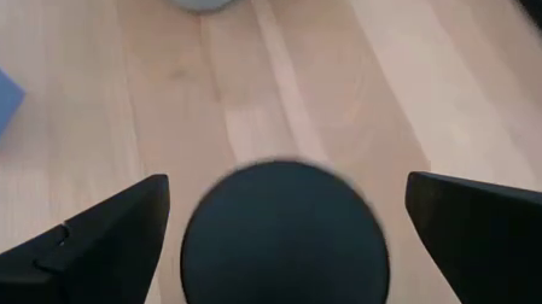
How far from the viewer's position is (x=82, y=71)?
0.223 m

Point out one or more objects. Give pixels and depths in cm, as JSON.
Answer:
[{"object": "black-capped hourglass", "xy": [284, 267], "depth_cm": 8.7}]

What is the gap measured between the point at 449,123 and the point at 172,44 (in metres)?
0.163

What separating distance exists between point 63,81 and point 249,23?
11.5cm

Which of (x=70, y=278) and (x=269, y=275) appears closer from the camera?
(x=70, y=278)

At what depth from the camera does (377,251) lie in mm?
88

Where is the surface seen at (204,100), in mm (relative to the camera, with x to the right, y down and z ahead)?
(-37, -29, 216)

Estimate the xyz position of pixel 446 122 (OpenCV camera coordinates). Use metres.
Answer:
(0.092, -0.016, 0.210)

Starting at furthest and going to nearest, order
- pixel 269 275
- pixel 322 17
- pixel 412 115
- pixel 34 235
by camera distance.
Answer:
pixel 322 17 > pixel 412 115 > pixel 34 235 > pixel 269 275

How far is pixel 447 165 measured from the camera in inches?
7.93

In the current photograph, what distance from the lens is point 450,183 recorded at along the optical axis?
0.090 metres

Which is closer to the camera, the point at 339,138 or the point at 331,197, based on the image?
the point at 331,197

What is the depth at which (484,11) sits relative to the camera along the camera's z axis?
0.780ft

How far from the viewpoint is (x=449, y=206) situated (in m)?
0.090

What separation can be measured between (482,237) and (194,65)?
181mm

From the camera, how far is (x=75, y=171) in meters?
0.200

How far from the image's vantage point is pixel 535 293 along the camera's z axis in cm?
6.9

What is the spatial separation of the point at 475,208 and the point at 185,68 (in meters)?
0.179
